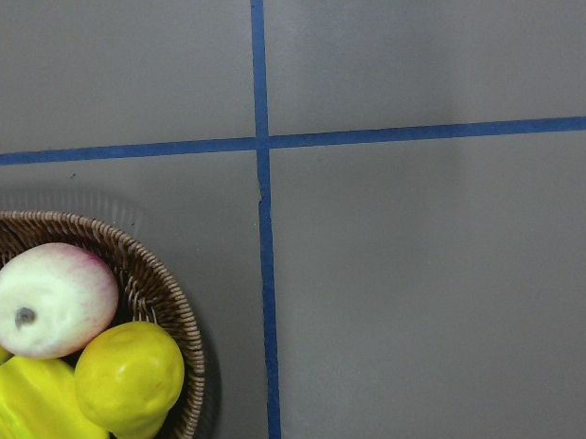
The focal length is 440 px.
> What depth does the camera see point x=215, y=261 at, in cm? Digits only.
35.0
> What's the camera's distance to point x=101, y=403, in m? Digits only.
0.271
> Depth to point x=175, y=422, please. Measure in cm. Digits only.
31.9
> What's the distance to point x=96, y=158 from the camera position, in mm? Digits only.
358
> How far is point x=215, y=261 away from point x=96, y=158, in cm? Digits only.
13.0
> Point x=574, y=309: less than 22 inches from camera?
yes
